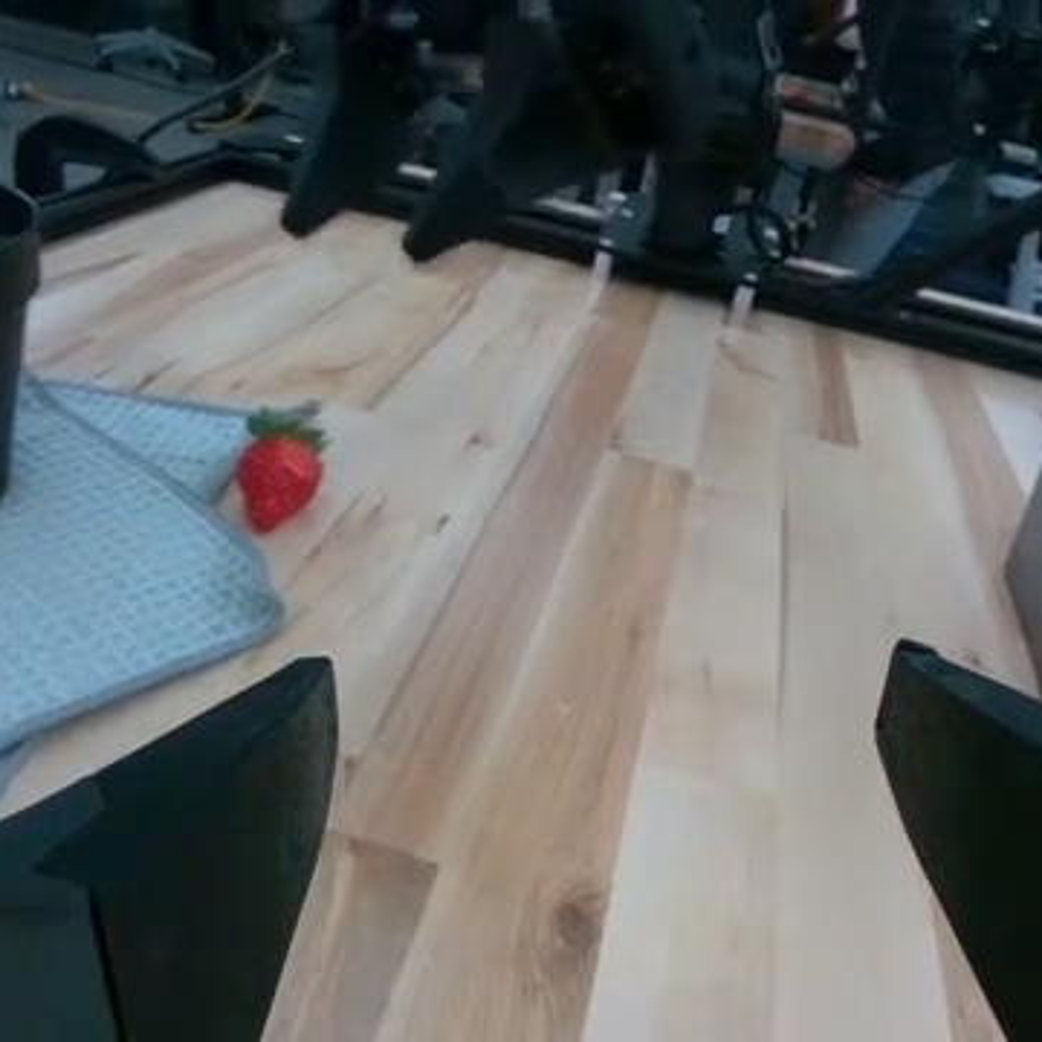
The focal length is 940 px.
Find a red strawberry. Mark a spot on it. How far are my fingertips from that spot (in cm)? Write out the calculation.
Where the fingertips would meet: at (603, 693), depth ≈ 11.0 cm
Red strawberry: at (279, 467), depth ≈ 36.7 cm
Ahead = object depth - fingertip depth = 36.7 - 11.0 = 25.7 cm
Right of the fingertips ≈ -10.3 cm
Down from the fingertips ≈ -4.4 cm
Straight-line distance = √(ahead² + right² + down²) = √(25.7² + (-10.3)² + (-4.4)²) = 28.0 cm
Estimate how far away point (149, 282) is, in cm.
55.0
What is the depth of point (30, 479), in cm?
35.7
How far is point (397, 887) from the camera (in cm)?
24.2
